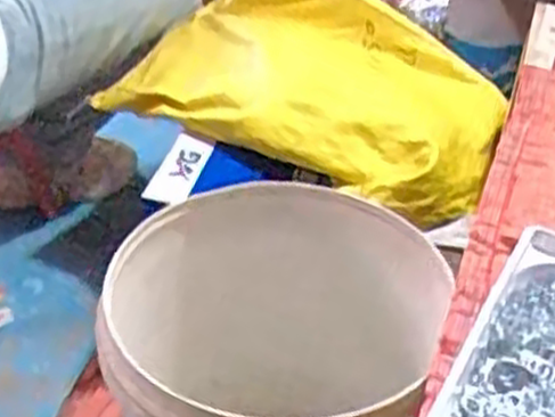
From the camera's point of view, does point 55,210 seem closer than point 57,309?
No

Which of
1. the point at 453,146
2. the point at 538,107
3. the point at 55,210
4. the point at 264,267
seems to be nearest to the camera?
the point at 538,107

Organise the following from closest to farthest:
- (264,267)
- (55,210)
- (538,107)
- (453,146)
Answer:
1. (538,107)
2. (264,267)
3. (453,146)
4. (55,210)

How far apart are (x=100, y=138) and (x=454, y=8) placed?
0.595 meters

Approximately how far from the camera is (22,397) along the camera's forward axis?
1065 mm

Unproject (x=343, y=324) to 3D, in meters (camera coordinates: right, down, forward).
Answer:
(0.061, 0.106, 0.825)

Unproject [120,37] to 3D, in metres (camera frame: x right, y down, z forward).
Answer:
(-0.174, -0.190, 1.007)

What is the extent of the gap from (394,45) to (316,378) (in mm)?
435

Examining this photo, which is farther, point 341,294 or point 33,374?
point 33,374

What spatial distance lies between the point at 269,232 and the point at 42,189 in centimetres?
55.2

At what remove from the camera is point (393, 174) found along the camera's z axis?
3.038 feet

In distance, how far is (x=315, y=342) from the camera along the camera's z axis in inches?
32.67

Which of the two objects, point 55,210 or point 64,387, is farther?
point 55,210

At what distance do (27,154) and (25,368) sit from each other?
0.344 metres

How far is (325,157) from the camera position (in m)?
0.958

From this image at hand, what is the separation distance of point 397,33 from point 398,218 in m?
0.308

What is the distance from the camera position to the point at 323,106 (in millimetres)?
970

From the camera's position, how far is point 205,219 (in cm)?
86.8

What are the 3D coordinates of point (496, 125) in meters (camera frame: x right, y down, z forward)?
(0.241, -0.091, 0.989)

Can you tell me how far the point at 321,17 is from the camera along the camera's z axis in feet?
3.542

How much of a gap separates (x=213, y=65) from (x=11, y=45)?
0.223 m

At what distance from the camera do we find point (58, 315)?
113.5 centimetres

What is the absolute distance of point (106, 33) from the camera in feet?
3.296
